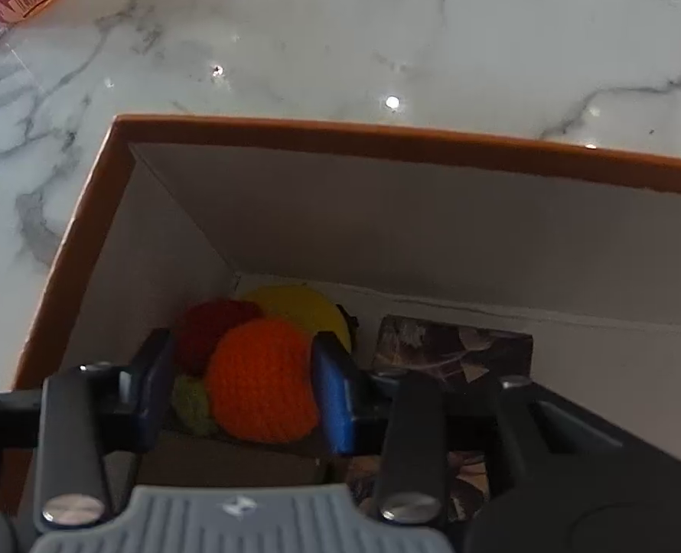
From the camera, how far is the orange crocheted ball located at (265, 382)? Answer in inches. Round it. It's roughly 7 in from the lens.
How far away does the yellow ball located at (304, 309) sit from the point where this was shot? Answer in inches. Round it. It's 8 in away.
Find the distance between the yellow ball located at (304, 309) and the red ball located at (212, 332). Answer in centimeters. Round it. That's roughly 4 cm.
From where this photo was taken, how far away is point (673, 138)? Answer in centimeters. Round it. Roughly 24 cm from the viewpoint.
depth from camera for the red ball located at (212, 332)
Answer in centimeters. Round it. Looks like 18 cm.
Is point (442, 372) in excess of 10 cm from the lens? yep
